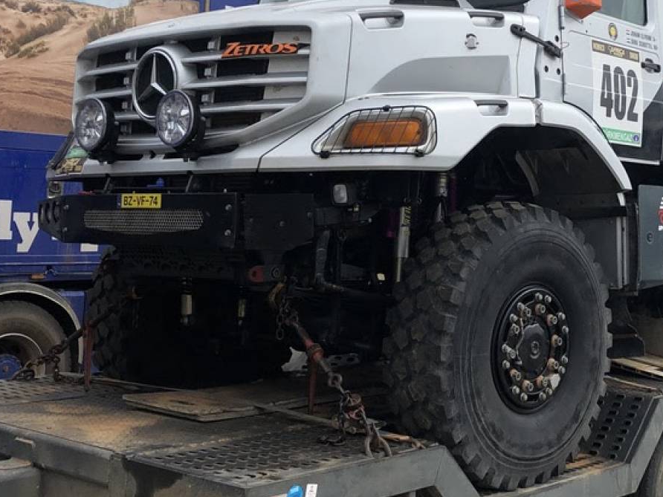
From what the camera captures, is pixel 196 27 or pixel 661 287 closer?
pixel 196 27

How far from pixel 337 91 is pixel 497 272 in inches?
37.5

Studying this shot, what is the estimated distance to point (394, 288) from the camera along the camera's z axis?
4364 millimetres

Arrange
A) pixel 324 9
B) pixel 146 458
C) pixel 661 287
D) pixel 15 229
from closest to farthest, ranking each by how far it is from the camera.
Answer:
pixel 146 458
pixel 324 9
pixel 661 287
pixel 15 229

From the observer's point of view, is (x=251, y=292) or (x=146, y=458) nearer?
(x=146, y=458)

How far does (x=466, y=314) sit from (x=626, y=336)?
8.06 feet

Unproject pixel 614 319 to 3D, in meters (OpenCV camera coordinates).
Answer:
(1.60, 0.41, 6.07)

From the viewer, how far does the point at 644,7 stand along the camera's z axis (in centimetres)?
545

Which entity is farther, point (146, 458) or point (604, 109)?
point (604, 109)

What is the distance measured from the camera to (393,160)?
12.8 ft

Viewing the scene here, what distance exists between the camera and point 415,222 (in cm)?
456

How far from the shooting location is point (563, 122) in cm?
451

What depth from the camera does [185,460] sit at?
12.6ft

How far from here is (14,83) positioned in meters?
8.34

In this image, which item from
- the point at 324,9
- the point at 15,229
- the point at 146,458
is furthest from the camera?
the point at 15,229

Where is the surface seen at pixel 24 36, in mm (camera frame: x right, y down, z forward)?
(-2295, -1607, 8418)

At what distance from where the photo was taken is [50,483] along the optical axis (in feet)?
13.5

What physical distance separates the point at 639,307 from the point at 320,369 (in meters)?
2.93

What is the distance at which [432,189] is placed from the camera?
177 inches

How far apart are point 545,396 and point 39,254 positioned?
496cm

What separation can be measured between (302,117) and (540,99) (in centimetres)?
106

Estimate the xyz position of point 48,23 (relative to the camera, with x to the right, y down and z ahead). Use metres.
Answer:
(-2.15, -1.74, 8.54)

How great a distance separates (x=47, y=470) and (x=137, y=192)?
45.5 inches
